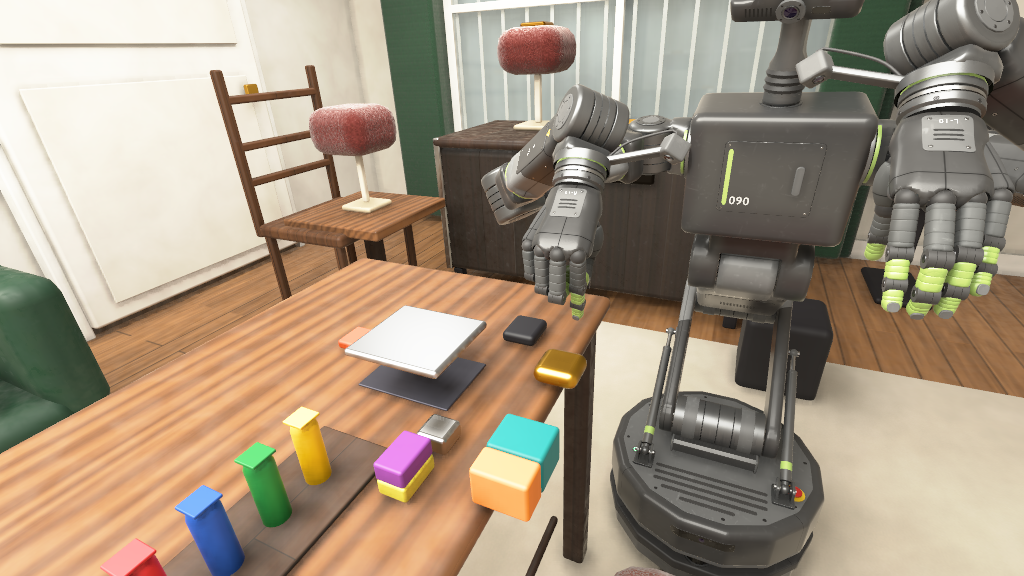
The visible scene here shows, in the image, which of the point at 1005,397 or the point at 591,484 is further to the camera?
the point at 1005,397

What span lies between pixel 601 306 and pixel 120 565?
76.2 centimetres

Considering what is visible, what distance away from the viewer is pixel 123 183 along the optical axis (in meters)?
2.43

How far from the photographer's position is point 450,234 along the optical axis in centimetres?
273.9

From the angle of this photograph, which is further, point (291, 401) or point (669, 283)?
point (669, 283)

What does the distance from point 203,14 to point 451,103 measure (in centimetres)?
158.8

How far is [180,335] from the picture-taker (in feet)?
8.07

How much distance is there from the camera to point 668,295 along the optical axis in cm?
233.5

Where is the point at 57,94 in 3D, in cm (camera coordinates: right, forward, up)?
(-203.6, 214.3, 86.7)

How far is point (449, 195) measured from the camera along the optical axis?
103.55 inches

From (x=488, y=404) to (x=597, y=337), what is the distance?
63.59 inches

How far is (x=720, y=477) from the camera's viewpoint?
1.21 m

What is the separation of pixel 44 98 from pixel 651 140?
2.67 m

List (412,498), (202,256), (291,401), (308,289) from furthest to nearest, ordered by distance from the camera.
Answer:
1. (202,256)
2. (308,289)
3. (291,401)
4. (412,498)

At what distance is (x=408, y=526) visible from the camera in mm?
512

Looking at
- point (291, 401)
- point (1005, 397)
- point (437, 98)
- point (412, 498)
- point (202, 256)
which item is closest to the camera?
point (412, 498)

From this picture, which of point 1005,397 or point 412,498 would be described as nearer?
point 412,498

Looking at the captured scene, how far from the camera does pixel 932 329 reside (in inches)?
87.60

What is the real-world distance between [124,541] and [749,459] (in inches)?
48.82

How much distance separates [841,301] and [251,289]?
10.969ft

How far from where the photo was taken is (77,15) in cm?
216.5

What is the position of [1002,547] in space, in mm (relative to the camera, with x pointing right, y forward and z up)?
(1279, 1248, -677)

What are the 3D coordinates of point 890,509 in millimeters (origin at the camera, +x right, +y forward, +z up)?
(1077, 1362, -630)
